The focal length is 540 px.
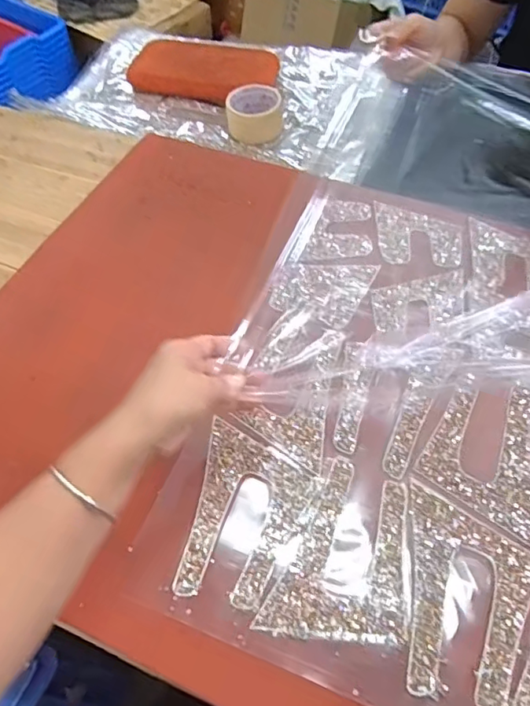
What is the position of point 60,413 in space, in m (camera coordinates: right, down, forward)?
(-0.237, 0.070, 0.630)

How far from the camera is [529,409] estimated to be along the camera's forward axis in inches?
20.95

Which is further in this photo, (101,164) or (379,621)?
(101,164)

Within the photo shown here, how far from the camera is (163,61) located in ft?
3.247

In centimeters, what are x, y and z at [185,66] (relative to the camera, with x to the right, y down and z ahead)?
(-14.4, -52.1, 99.0)

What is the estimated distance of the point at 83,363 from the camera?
63.9 cm

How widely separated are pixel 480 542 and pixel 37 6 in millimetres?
2233

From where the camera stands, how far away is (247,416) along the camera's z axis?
53.4 centimetres

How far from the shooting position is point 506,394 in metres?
0.539

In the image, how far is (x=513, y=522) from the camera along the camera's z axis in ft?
1.551

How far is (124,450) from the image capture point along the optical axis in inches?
15.03

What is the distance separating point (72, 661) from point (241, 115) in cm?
84.3

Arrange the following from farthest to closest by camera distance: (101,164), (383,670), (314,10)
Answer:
(314,10) > (101,164) > (383,670)

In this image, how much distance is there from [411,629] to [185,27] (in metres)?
1.848

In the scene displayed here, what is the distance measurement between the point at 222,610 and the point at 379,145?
2.741ft

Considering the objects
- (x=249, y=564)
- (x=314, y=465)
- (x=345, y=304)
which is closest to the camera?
(x=249, y=564)

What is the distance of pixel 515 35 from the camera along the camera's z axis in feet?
2.641

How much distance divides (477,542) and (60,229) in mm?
597

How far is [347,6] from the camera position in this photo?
4.980 feet

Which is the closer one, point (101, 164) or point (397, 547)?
point (397, 547)

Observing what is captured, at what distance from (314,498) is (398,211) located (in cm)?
39.0

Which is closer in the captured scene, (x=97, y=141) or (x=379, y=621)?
(x=379, y=621)

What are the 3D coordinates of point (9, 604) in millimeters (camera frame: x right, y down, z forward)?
(-162, 160, 345)
